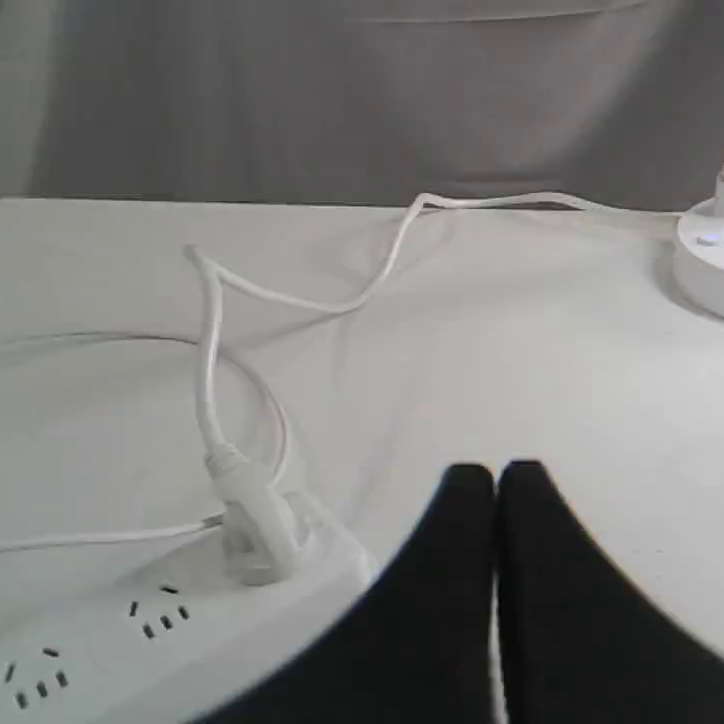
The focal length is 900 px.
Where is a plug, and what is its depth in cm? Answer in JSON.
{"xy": [265, 536], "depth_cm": 33.5}
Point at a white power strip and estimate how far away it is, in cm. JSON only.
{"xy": [154, 650], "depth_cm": 31.4}
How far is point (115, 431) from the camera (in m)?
0.481
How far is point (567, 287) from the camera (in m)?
0.590
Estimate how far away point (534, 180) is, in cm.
130.7
